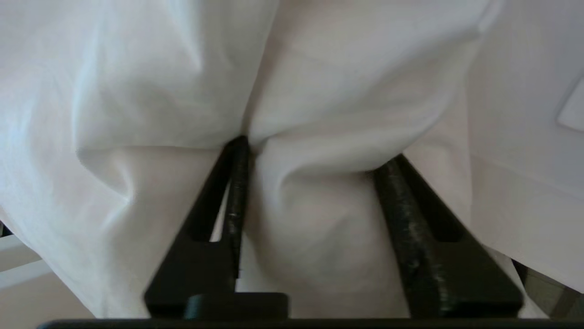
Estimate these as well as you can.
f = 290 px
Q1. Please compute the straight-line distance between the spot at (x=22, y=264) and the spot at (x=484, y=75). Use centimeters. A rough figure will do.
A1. The distance is about 54cm.

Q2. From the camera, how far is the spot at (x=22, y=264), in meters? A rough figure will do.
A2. It's about 0.38m away.

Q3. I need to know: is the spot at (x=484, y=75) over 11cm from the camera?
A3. yes

